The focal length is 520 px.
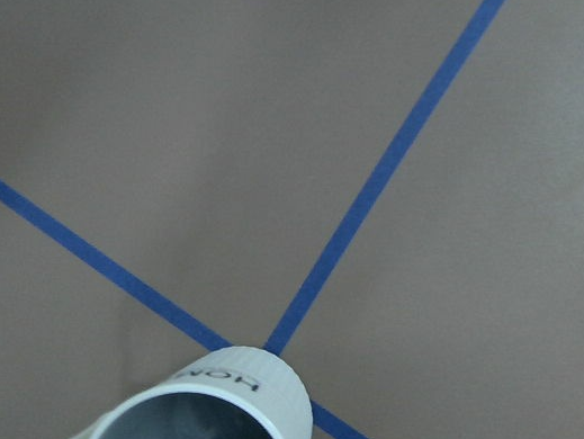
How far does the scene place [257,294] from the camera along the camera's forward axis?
0.286m

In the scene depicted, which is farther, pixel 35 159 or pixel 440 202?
pixel 35 159

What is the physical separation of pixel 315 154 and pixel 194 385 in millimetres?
145

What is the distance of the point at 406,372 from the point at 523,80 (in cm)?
16.8

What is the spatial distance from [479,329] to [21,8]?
1.058 ft

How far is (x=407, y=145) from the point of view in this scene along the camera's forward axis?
0.925ft

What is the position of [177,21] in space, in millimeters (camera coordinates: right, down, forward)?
(-66, -114, 303)

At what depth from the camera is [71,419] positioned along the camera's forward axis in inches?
11.54

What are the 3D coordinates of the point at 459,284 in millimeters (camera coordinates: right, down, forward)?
(89, 34, 273)

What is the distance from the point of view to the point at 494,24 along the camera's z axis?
280mm

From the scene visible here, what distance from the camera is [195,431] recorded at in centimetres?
27.3

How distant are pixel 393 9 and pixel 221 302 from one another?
188 millimetres

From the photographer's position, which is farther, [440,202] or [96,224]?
[96,224]

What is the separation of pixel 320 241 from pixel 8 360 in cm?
19.0

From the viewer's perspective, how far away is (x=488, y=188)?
0.275m

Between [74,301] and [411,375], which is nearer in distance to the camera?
[411,375]

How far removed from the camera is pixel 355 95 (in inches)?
11.30

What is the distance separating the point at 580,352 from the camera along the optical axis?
0.863ft

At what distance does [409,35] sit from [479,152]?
7.5 centimetres

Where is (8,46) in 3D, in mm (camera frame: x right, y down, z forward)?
(-170, -104, 315)

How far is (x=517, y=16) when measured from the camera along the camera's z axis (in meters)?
0.279
